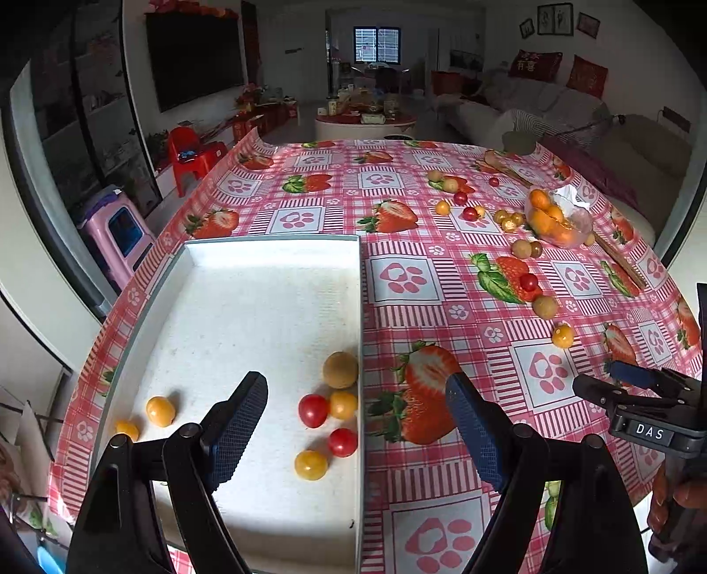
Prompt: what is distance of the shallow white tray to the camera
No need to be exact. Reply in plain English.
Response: Relative to the camera, the shallow white tray sits at a depth of 10 inches.

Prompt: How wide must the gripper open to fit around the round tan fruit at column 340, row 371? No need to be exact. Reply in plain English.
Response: The real-world width of the round tan fruit at column 340, row 371 is close to 1 inch.

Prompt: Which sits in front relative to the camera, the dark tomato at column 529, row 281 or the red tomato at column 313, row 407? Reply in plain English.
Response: Comparing the dark tomato at column 529, row 281 with the red tomato at column 313, row 407, the nearer to the camera is the red tomato.

